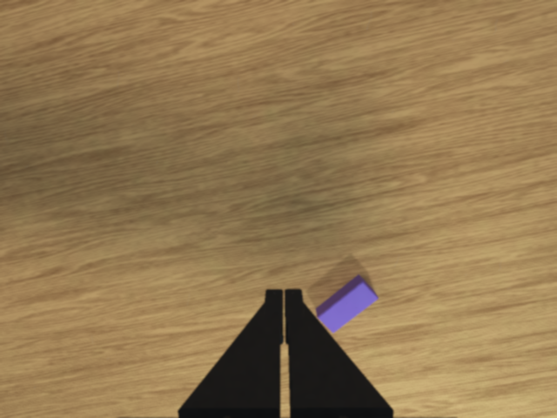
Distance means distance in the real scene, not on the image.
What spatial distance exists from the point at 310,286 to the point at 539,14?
330mm

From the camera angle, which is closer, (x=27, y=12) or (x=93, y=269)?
(x=27, y=12)

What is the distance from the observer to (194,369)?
353 mm

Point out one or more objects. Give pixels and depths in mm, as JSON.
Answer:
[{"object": "block", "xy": [345, 303], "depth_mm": 308}]

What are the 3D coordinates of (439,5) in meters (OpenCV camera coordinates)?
(0.141, -0.179, 0.254)

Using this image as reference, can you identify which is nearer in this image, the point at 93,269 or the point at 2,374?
the point at 93,269

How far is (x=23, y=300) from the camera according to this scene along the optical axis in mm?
331

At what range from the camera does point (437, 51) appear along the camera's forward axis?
0.263 m

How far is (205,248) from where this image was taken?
313 mm

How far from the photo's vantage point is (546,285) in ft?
1.051

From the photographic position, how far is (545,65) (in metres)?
0.265

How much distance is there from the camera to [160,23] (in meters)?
0.259

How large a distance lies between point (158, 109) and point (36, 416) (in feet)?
1.397

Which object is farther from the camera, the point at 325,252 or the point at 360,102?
the point at 325,252

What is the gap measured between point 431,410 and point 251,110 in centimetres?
42.2

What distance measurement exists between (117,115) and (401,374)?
0.428 metres

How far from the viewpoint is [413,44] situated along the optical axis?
0.859 ft

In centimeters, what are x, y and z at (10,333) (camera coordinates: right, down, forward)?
(-31.8, 14.8, 34.2)
